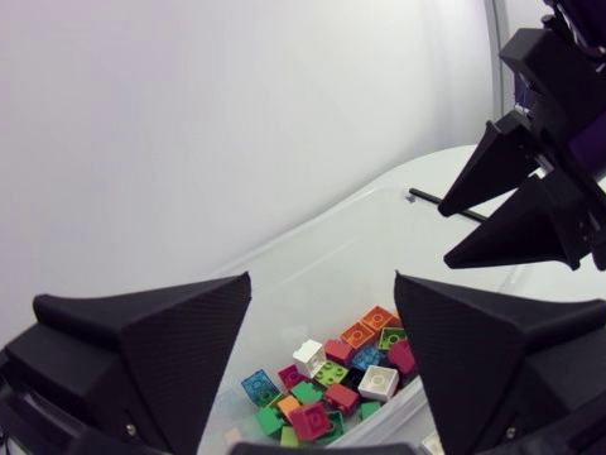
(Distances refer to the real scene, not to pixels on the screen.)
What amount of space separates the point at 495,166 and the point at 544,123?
0.057 m

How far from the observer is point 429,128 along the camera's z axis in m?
0.816

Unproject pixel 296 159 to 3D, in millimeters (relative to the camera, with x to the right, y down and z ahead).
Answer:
(-15, -135, 565)

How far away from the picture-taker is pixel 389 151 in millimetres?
727

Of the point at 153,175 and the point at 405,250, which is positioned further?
the point at 153,175

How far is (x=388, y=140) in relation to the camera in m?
0.711

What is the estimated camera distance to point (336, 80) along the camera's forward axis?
0.557 metres

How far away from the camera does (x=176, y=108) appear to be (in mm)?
396

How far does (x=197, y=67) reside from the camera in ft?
1.279

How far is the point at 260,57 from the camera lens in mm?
447

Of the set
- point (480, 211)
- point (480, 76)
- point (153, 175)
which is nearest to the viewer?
point (153, 175)

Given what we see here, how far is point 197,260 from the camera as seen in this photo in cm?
50.4

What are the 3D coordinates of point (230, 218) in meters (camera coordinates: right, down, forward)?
(-0.135, -0.016, 0.521)

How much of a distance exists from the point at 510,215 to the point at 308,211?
1.703 ft

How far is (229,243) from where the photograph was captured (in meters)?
0.535

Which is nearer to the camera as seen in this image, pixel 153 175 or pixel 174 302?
pixel 174 302

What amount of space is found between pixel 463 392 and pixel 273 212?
53.4 cm

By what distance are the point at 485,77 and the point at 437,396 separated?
1.433 m

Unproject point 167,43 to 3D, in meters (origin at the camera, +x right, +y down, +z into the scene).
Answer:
(-0.218, -0.278, 0.341)

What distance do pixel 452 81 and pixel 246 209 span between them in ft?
2.808

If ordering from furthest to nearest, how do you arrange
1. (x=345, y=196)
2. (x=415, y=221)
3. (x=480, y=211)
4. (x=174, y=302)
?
(x=345, y=196)
(x=480, y=211)
(x=415, y=221)
(x=174, y=302)

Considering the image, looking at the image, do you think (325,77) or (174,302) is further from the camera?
(325,77)

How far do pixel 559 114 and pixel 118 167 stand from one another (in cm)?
50.4
